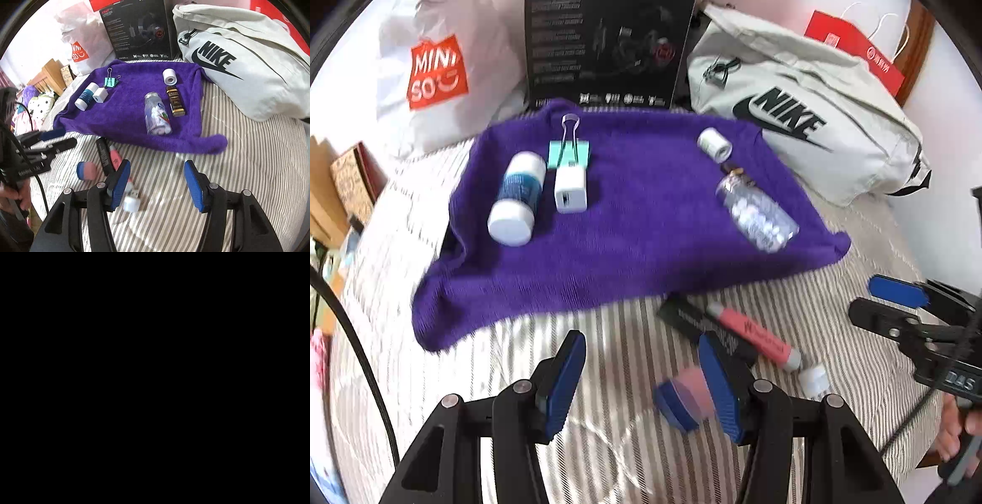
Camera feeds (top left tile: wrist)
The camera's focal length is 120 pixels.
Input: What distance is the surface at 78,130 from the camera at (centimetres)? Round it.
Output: 23 centimetres
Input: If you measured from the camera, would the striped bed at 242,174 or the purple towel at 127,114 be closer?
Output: The striped bed
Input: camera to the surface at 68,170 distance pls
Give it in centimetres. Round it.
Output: 20 centimetres
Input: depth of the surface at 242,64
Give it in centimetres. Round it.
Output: 14 centimetres
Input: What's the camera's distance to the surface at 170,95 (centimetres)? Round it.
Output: 23 centimetres
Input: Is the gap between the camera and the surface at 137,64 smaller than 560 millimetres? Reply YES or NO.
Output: YES
